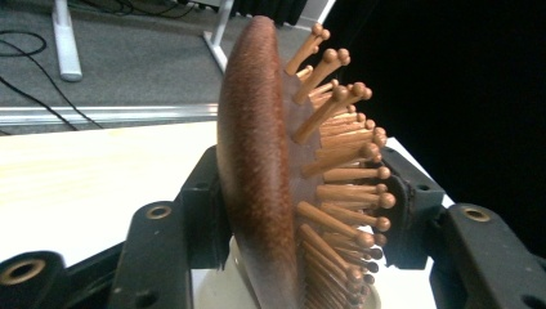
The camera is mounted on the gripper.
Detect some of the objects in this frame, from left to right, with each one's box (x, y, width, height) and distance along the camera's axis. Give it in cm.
white metal table leg: [52, 0, 30, 81], 108.5 cm
white metal table leg: [203, 0, 30, 72], 161.0 cm
black curtain: [300, 0, 80, 81], 129.2 cm
black curtain: [325, 0, 221, 258], 101.2 cm

